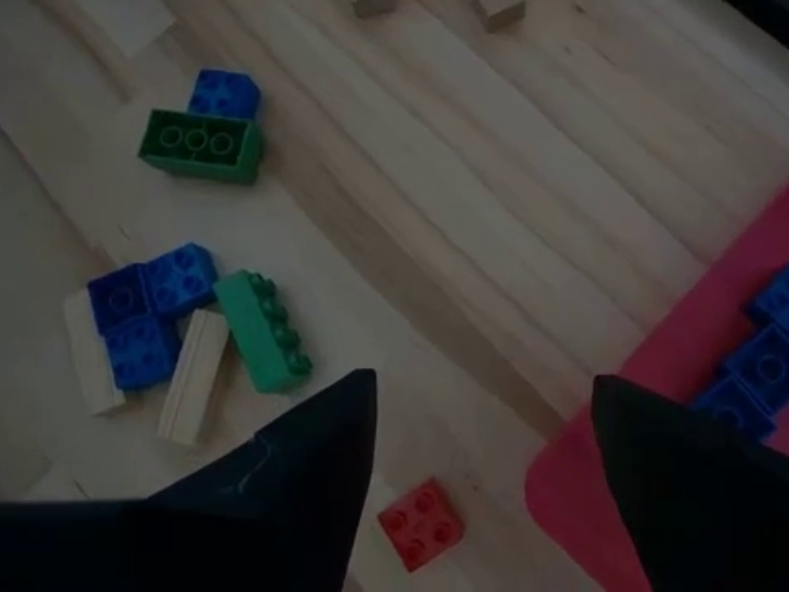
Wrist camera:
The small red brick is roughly 35 mm across.
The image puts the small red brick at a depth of 263 mm.
